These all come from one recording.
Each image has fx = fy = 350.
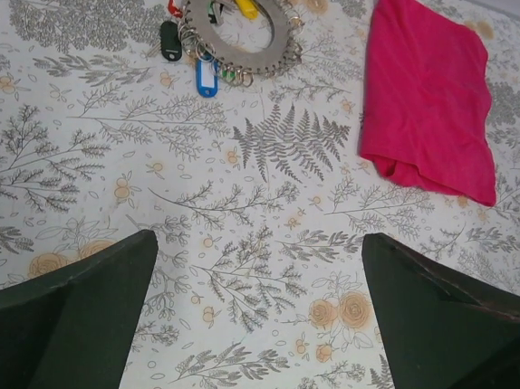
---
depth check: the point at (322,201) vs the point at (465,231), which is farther point at (465,231)
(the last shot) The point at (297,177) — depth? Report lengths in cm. 40.1
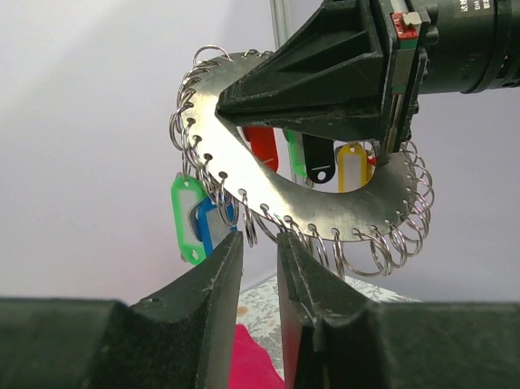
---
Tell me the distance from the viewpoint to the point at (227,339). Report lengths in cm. 10.2
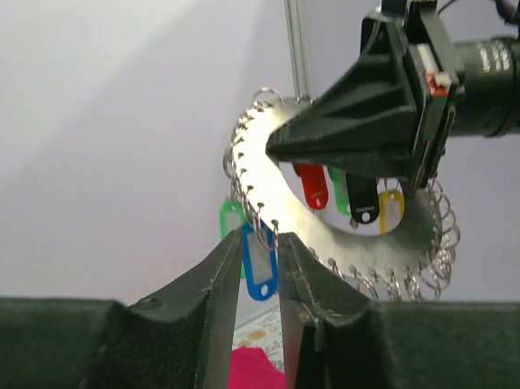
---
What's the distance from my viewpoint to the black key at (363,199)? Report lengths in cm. 22.6
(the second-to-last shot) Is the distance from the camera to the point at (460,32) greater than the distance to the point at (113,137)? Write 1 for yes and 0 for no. 0
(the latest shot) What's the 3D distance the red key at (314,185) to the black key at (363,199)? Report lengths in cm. 3.9
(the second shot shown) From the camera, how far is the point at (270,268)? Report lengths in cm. 93.3
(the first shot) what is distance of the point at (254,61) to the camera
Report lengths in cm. 41.6
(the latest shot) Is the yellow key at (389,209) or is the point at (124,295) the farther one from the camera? point at (124,295)
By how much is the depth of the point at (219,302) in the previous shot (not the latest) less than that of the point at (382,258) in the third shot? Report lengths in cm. 10.1
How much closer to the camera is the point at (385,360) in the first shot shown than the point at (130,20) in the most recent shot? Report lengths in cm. 28.5
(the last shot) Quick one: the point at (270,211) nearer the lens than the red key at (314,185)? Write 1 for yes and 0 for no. 1
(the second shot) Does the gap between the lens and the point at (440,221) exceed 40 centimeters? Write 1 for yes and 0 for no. 1
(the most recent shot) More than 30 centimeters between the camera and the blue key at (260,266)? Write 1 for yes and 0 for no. 0
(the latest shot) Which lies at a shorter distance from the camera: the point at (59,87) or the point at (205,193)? point at (59,87)
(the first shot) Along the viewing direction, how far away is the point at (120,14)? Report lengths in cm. 38.1
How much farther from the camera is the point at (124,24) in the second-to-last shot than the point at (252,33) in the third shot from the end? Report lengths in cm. 20.3
